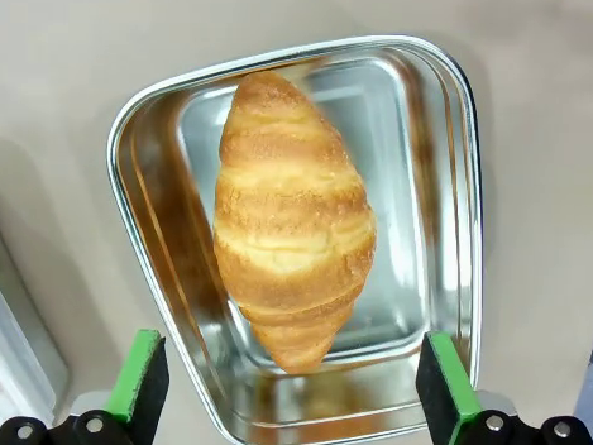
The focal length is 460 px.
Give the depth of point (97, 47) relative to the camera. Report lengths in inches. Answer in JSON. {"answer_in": 7.2}
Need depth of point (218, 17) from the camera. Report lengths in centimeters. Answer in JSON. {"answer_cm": 17.8}
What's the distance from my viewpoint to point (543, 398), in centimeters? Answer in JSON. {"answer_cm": 28.3}
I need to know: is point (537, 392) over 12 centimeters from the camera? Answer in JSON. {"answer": true}
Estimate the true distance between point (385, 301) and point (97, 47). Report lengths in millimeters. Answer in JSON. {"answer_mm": 191}
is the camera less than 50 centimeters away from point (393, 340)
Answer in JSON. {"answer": true}
